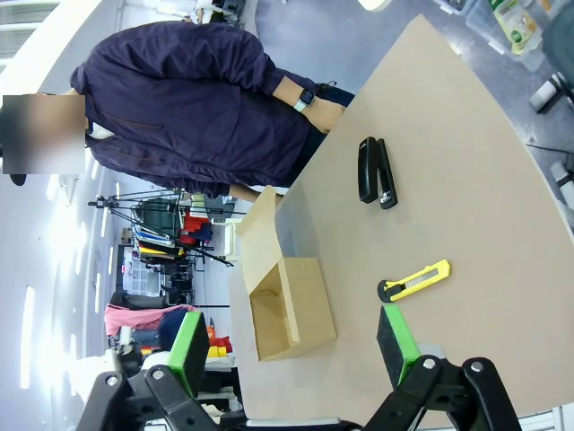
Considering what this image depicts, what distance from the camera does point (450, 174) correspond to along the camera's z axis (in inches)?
15.82

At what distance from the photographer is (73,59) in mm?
3034

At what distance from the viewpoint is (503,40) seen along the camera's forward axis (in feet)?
3.376

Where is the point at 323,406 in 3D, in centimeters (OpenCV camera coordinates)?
(7.9, 40.6, 63.5)

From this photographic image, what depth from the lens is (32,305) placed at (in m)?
2.768

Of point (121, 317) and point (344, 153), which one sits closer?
point (344, 153)

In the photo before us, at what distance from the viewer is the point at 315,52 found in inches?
101.69

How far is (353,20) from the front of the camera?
6.794 ft

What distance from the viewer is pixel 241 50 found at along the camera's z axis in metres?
0.651

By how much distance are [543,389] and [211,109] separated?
32.14 inches

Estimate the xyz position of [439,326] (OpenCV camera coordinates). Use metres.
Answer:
(0.209, 0.144, 0.399)

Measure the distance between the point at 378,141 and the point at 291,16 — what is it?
3347 millimetres

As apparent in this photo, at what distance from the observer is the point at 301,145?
2.876ft

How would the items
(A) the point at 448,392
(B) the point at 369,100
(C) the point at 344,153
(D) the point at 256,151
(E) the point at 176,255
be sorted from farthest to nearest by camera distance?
(E) the point at 176,255
(D) the point at 256,151
(C) the point at 344,153
(B) the point at 369,100
(A) the point at 448,392

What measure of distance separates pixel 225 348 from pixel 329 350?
1.689 metres

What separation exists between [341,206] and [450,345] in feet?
1.129

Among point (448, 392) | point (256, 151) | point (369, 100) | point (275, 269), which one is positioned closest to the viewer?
point (448, 392)

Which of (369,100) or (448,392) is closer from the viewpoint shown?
(448,392)

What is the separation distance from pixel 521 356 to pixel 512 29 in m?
1.277

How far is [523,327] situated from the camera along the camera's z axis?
28.3 centimetres

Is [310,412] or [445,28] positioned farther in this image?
[445,28]

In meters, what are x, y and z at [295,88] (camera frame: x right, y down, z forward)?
(0.020, -0.325, 0.750)

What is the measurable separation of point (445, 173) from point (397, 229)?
0.122m
